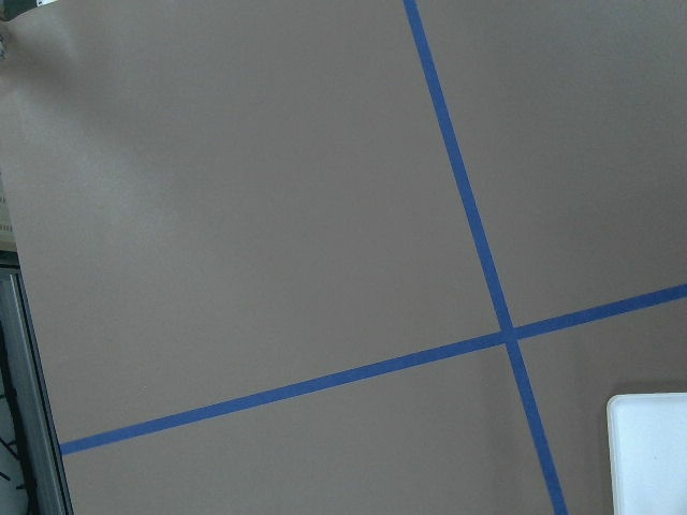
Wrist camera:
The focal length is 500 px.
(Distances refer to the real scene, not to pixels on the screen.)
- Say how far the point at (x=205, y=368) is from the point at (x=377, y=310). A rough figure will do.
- 0.16 meters.
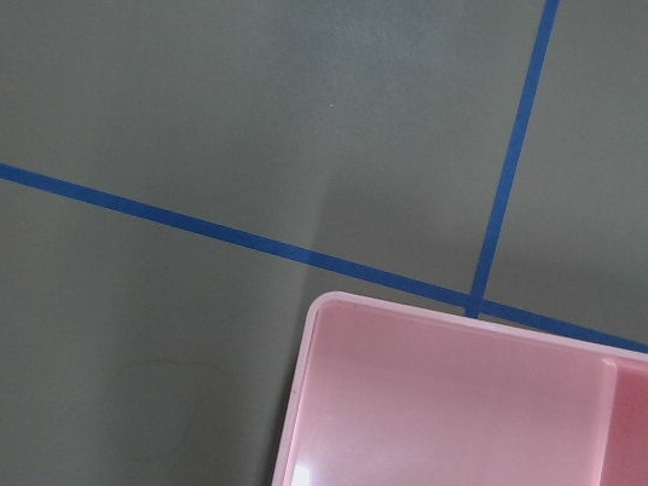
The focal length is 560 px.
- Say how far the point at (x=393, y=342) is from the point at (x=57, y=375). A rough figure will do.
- 0.23 meters.
